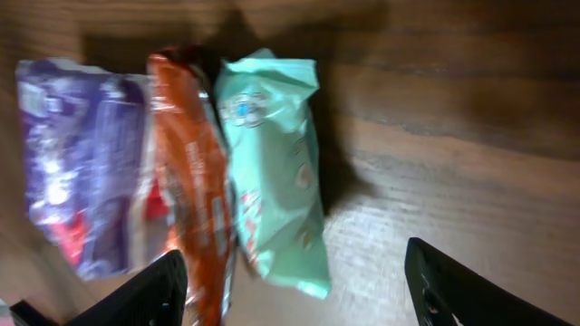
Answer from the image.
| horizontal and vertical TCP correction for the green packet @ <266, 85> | left by 0.008 metres and up by 0.050 metres |
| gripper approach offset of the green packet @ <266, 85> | 0.049 metres |
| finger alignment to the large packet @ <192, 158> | left by 0.047 metres and up by 0.013 metres |
